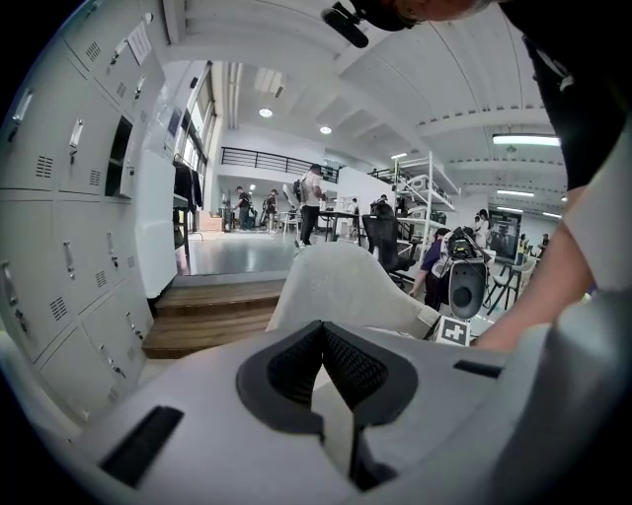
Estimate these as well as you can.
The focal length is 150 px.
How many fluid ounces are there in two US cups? There are 16 US fluid ounces in two US cups.
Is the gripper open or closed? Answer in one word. Open
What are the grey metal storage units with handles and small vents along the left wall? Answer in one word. Lockers
Of the spot at pixel (217, 312) and the spot at pixel (197, 149), which sits deeper in the scene? The spot at pixel (197, 149).
Give the depth of the spot at pixel (202, 293) relative to the camera. Around 1.1m.
More than 0.2m between the camera and the backrest @ (336, 287)? Yes.
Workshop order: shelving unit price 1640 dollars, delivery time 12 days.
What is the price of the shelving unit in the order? The shelving unit costs 1640 dollars.
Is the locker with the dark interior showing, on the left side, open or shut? It is open.
